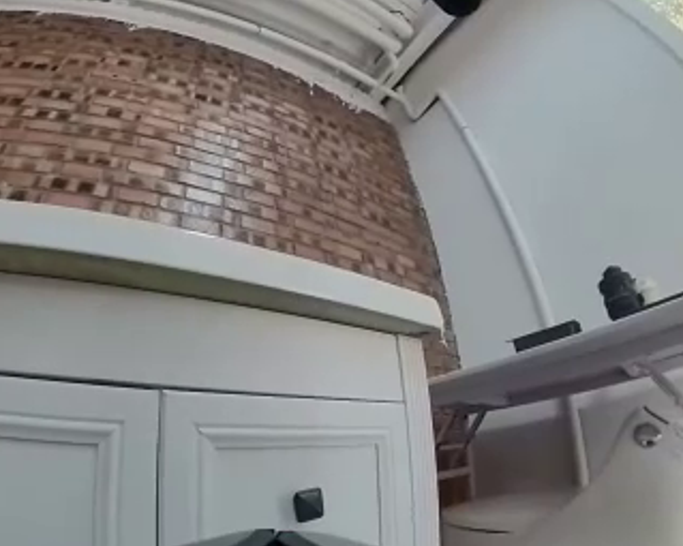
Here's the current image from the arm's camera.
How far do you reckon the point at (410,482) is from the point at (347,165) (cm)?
Approx. 139 cm

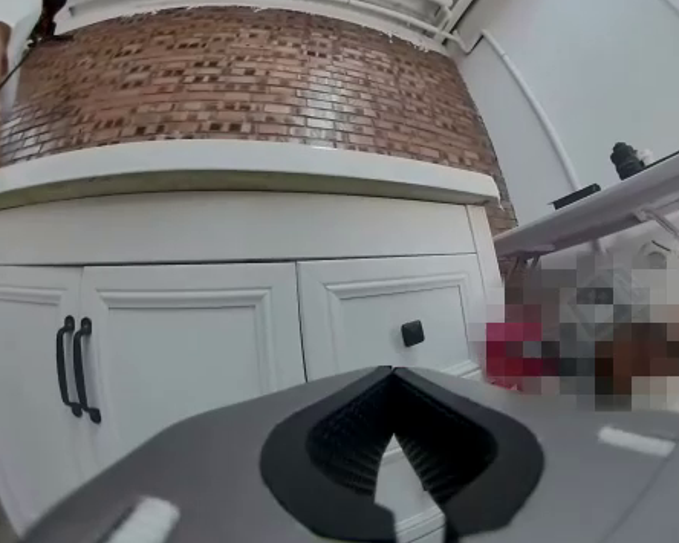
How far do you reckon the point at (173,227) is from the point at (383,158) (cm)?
Approx. 29 cm

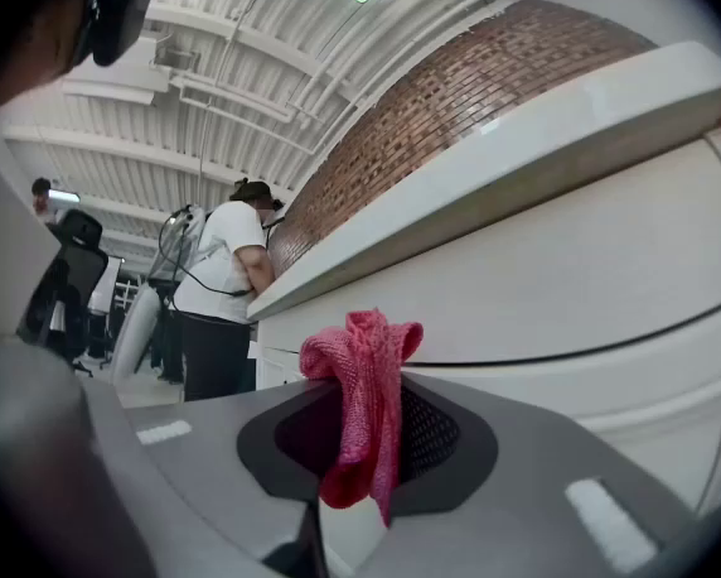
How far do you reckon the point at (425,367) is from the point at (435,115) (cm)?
Approx. 112 cm

